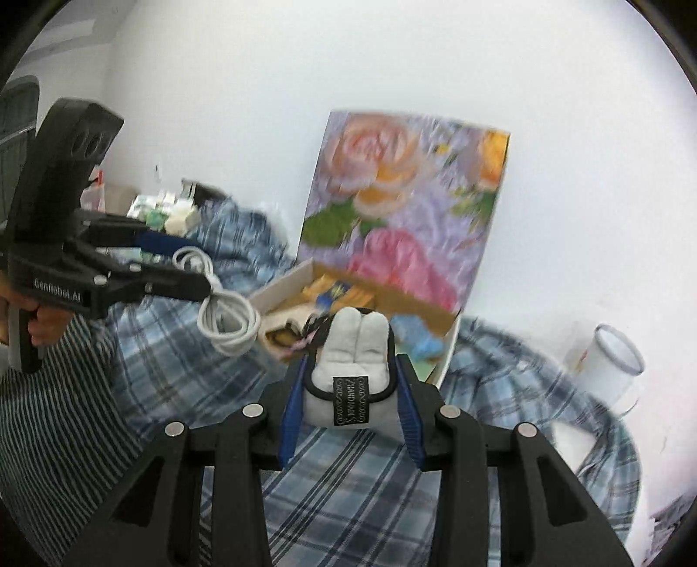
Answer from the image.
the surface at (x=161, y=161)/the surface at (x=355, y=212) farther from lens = the surface at (x=161, y=161)
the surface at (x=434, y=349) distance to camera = 28.0 cm
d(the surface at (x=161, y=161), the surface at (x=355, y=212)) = 86.5 cm
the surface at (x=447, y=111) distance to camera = 31.3 cm
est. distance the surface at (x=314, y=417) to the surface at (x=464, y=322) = 32.5 cm
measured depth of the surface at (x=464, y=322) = 36.5 cm
